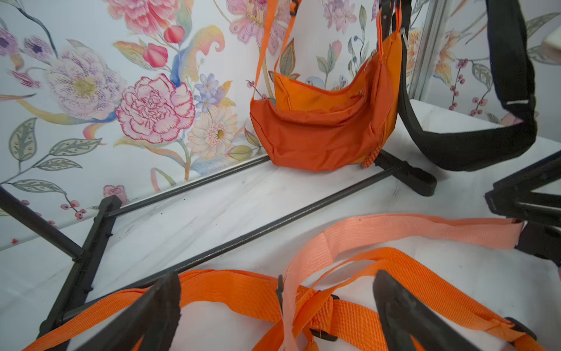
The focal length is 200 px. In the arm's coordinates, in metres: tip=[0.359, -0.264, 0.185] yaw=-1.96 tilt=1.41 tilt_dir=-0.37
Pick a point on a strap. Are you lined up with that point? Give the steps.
Strap: at (470, 150)
Going straight down, the gripper lands: below the image
Gap right in the image ≈ 0.259 m
Gap up in the image ≈ 0.186 m
Image right, in the arm's axes = (cos(yaw), sin(yaw)) = (cos(-1.96), sin(-1.96)) = (-0.379, -0.925)
Image up, in the arm's axes = (-sin(yaw), cos(yaw)) = (0.925, -0.379)
Move = gap right × image right + gap up × image up = 0.259 × (-0.379, -0.925) + 0.186 × (0.925, -0.379) = (0.074, -0.310) m
Target = tip + move = (0.359, -0.264) + (0.074, -0.310) = (0.433, -0.574) m
Length of the move = √(0.074² + (-0.310)²) = 0.319 m
Lined up (within 0.02 m)? 0.319 ≥ 0.02, so no
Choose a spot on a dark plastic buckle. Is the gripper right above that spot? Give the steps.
Dark plastic buckle: at (320, 334)
Going straight down, the gripper lands: below the image
Gap right in the image ≈ 0.023 m
Gap up in the image ≈ 0.021 m
Image right, in the arm's axes = (cos(yaw), sin(yaw)) = (cos(-1.96), sin(-1.96)) = (-0.379, -0.925)
Image up, in the arm's axes = (-sin(yaw), cos(yaw)) = (0.925, -0.379)
Move = gap right × image right + gap up × image up = 0.023 × (-0.379, -0.925) + 0.021 × (0.925, -0.379) = (0.011, -0.029) m
Target = tip + move = (0.359, -0.264) + (0.011, -0.029) = (0.370, -0.293) m
Length of the move = √(0.011² + (-0.029)²) = 0.031 m
Lined up (within 0.02 m)? 0.031 ≥ 0.02, so no
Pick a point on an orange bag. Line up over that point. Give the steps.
Orange bag: at (322, 130)
Going straight down, the gripper lands: below the image
Gap right in the image ≈ 0.078 m
Gap up in the image ≈ 0.307 m
Image right, in the arm's axes = (cos(yaw), sin(yaw)) = (cos(-1.96), sin(-1.96)) = (-0.379, -0.925)
Image up, in the arm's axes = (-sin(yaw), cos(yaw)) = (0.925, -0.379)
Move = gap right × image right + gap up × image up = 0.078 × (-0.379, -0.925) + 0.307 × (0.925, -0.379) = (0.254, -0.189) m
Target = tip + move = (0.359, -0.264) + (0.254, -0.189) = (0.613, -0.453) m
Length of the move = √(0.254² + (-0.189)²) = 0.317 m
Lined up to begin with (within 0.02 m)? 0.317 ≥ 0.02, so no
